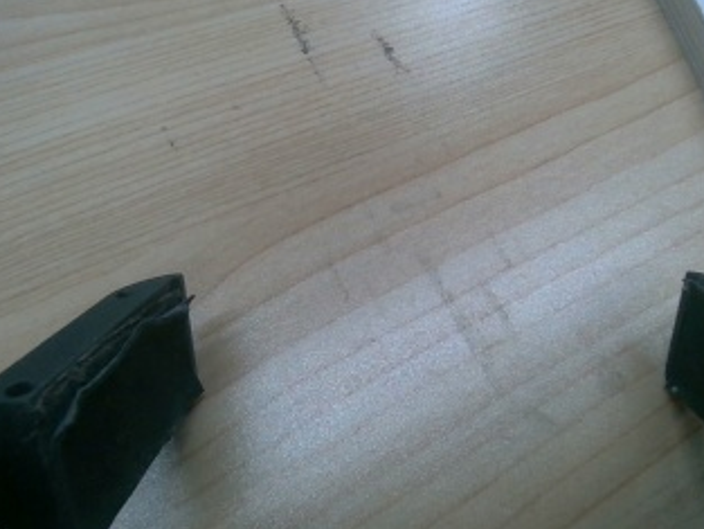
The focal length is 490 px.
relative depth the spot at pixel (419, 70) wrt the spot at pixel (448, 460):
4.3 centimetres
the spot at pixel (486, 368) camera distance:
9.8 centimetres
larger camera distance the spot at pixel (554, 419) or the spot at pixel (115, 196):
The spot at pixel (115, 196)
